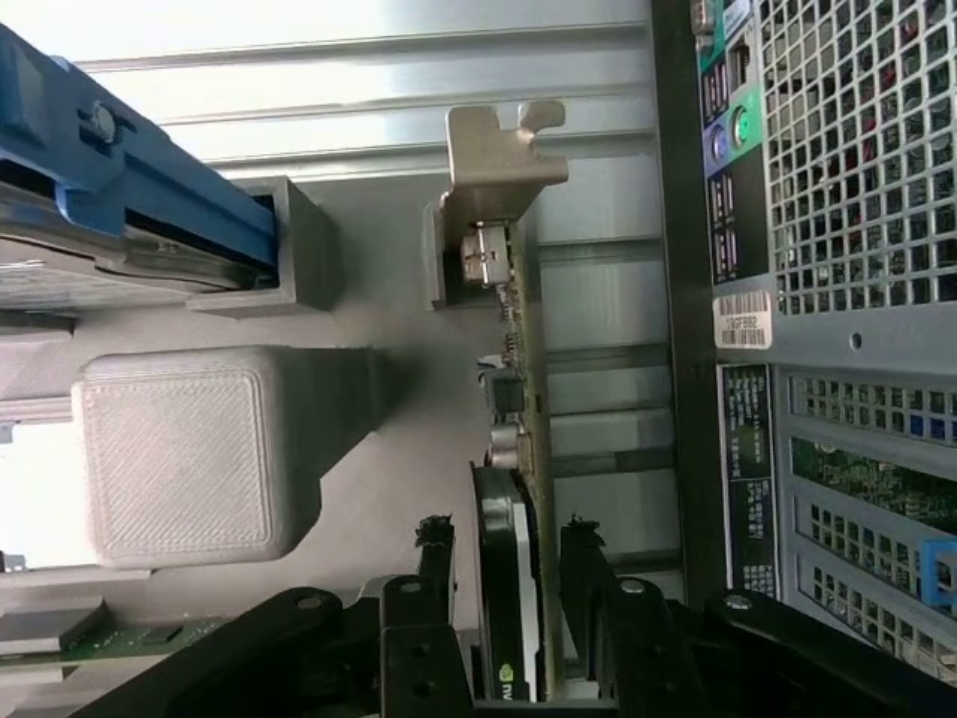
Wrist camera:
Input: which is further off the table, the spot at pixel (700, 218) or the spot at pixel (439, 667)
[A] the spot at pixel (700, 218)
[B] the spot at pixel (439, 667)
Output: [B] the spot at pixel (439, 667)
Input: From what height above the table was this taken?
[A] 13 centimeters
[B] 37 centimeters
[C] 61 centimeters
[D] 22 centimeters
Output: [D] 22 centimeters
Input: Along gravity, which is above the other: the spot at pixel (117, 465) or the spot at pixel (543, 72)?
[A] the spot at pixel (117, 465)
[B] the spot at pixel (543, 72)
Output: [A] the spot at pixel (117, 465)
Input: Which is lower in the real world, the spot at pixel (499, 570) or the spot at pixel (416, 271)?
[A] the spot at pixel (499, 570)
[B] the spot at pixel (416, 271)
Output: [B] the spot at pixel (416, 271)
